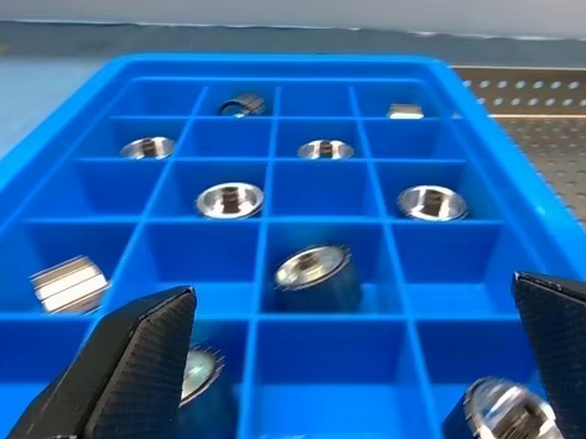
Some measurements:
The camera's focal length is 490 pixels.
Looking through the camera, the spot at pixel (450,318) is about 159 millimeters away.
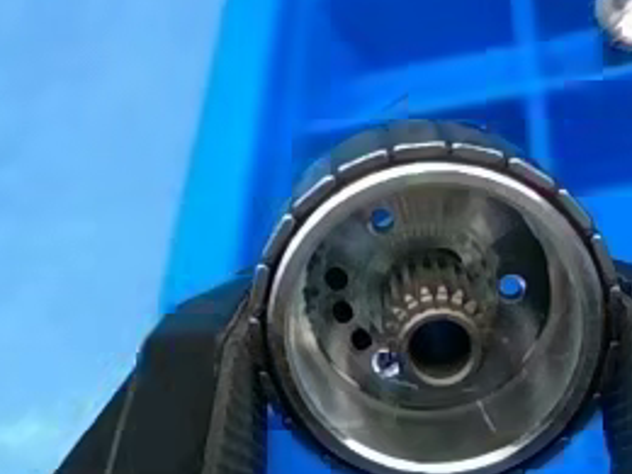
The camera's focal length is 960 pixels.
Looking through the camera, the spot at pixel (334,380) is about 100 millimeters away.
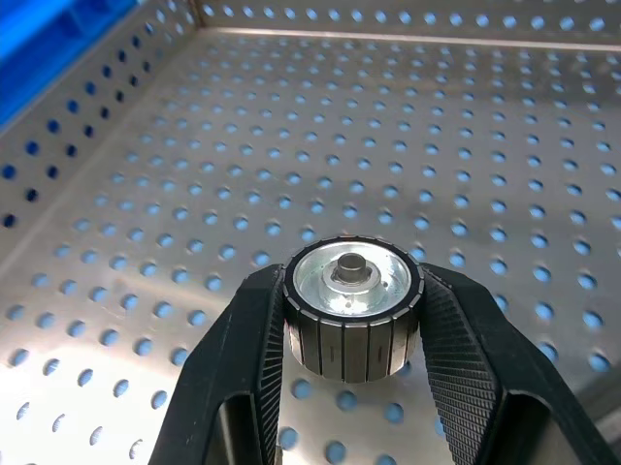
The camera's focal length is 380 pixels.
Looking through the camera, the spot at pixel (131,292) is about 169 millimeters away.
